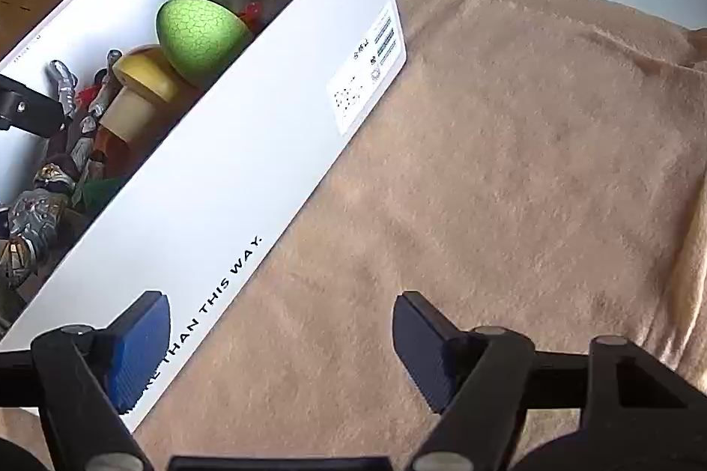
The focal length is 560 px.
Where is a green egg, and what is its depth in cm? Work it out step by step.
Position in the image: (203, 37)
Edge pixels: (169, 62), (224, 7)
Apparent span = √((224 - 169)² + (62 - 7)²) = 78 px
True span ≈ 4.4 cm
Distance = focal length × true span / apparent span = 560 × 4.4 / 78 = 31.6 cm
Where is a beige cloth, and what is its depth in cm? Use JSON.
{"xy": [569, 166], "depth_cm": 29.4}
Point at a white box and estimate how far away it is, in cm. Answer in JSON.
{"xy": [195, 220], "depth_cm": 26.4}
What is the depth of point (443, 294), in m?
0.28
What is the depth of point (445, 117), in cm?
34.6
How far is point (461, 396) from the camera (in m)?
0.07
